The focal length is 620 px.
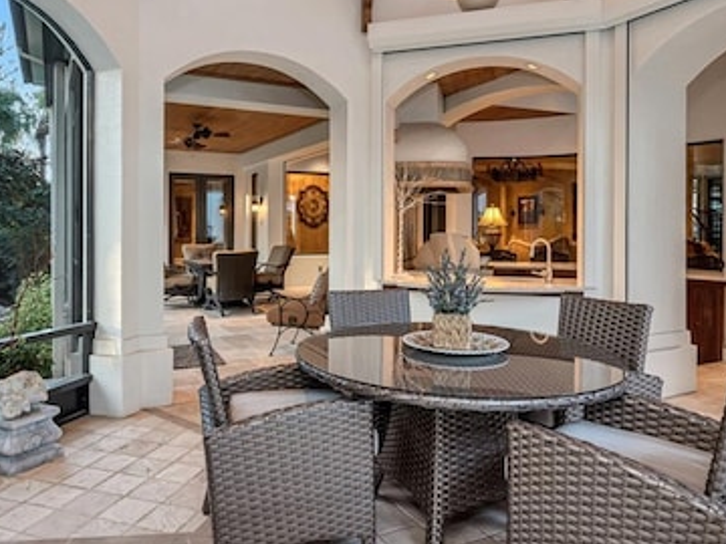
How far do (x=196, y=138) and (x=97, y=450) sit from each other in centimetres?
646

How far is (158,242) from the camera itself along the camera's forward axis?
440cm

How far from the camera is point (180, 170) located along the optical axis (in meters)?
12.6

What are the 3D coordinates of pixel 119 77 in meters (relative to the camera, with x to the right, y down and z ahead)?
(-1.67, -1.33, 4.04)

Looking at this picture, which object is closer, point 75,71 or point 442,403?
point 442,403

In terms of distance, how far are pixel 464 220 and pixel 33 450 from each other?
7150 mm

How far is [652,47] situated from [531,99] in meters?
3.95

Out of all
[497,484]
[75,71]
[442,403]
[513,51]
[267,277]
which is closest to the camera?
[442,403]

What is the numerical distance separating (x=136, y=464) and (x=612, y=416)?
8.03 feet

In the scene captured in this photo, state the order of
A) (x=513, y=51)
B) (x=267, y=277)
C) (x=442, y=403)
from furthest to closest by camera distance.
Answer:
(x=267, y=277) > (x=513, y=51) > (x=442, y=403)

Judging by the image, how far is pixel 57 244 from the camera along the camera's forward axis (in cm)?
405

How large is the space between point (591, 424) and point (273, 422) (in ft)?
4.42

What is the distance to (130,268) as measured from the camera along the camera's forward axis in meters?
4.24

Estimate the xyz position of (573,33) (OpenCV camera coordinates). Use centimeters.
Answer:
(158, -182, 472)

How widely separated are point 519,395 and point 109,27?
3.43 meters

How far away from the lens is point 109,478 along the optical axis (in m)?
3.22

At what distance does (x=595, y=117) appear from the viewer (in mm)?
4723

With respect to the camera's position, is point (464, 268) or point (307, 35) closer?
point (464, 268)

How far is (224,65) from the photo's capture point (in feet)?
19.5

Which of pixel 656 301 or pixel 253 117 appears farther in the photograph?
pixel 253 117

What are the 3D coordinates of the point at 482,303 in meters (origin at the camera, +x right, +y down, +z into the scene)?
(0.93, 0.24, 5.01)

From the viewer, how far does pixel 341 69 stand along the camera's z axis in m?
5.10

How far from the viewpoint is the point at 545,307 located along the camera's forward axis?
4965mm
